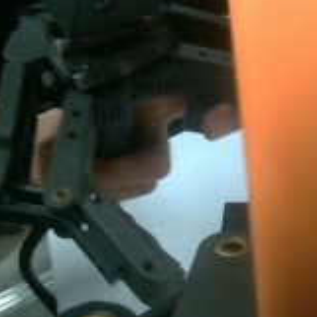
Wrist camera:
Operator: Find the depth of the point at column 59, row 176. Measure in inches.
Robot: 5.4 inches.
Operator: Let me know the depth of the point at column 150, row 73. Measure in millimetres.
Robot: 177 millimetres.
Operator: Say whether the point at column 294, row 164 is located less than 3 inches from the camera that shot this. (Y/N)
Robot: Y.
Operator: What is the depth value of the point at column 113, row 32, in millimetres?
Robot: 171 millimetres.
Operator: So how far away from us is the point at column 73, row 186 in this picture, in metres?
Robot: 0.135 metres.
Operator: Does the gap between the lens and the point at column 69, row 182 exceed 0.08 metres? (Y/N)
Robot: Y.
